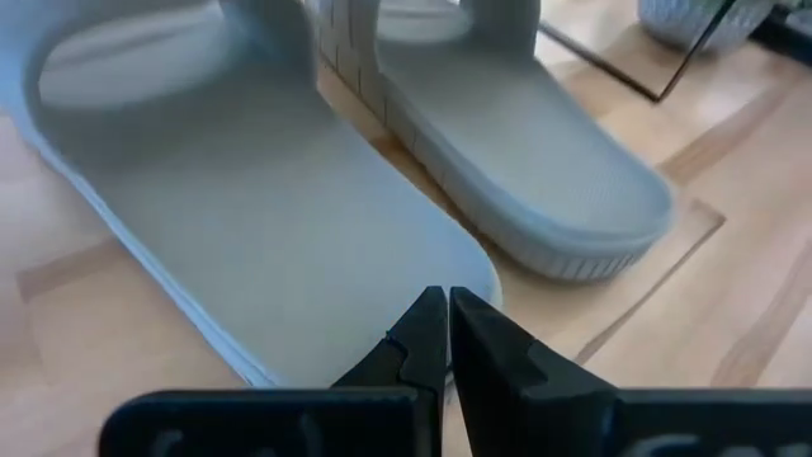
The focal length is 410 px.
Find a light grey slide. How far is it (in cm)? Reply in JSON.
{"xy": [292, 241], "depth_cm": 13.6}
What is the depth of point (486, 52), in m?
0.227
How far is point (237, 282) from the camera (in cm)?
12.5
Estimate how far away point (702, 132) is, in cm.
27.5
